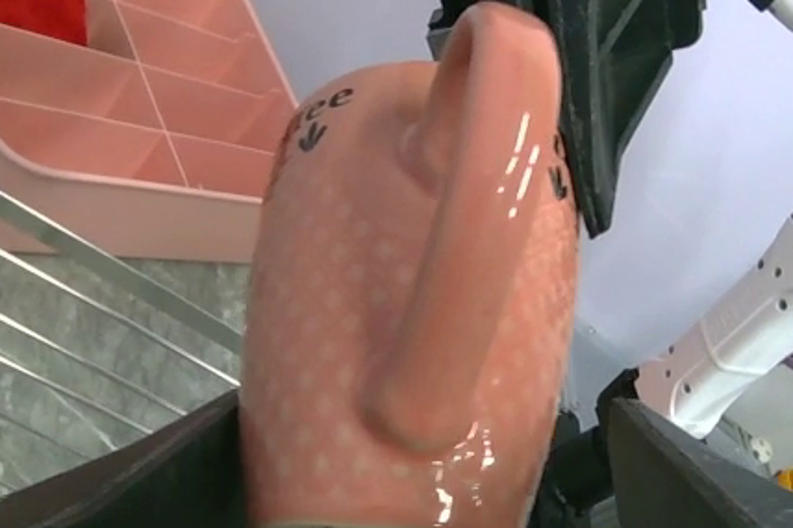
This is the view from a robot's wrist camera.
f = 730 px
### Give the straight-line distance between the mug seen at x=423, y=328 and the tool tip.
Roughly 2.0 in

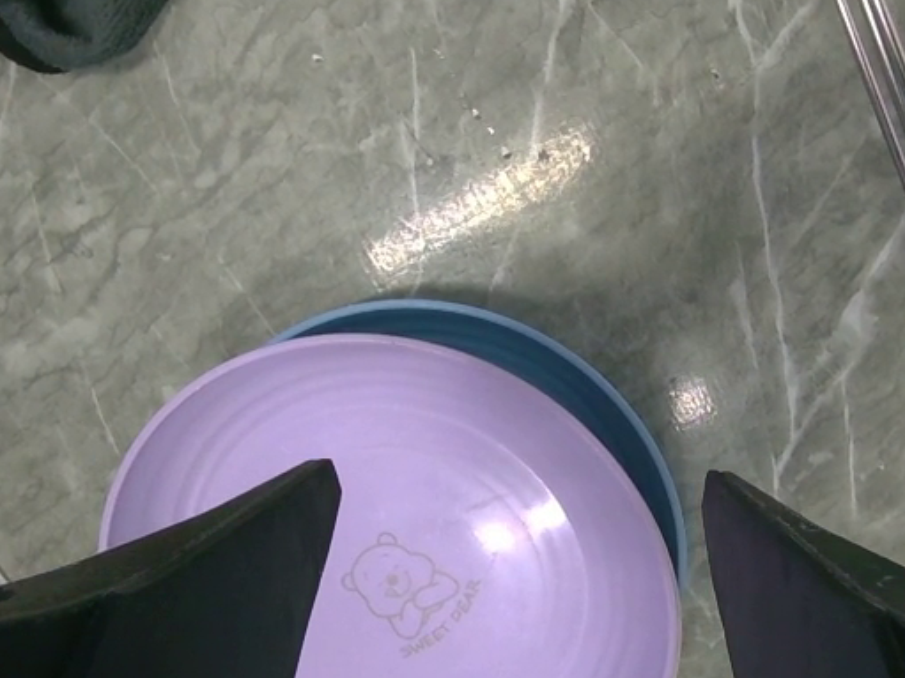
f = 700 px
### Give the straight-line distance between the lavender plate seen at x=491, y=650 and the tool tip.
Roughly 5.3 in

